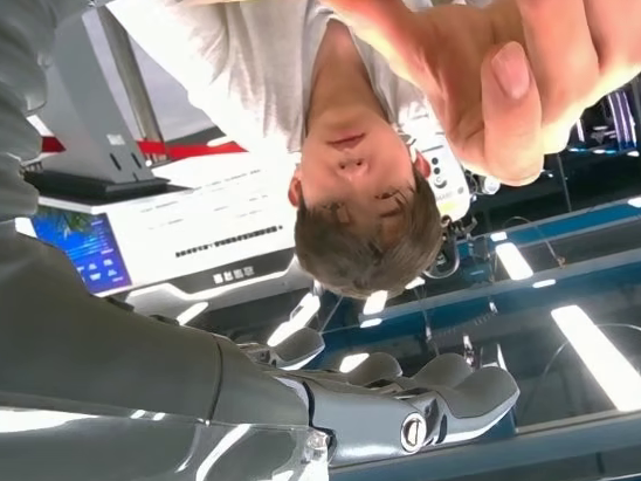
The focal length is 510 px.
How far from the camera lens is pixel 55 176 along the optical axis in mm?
1356

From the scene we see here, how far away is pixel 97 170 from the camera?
1.323 m

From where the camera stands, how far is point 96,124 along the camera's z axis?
52.26 inches

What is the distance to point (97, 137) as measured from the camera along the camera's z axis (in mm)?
1321

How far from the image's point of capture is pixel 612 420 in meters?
2.071

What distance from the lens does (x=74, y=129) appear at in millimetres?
1300

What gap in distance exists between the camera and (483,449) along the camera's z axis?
86.40 inches

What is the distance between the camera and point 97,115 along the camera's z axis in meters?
1.342
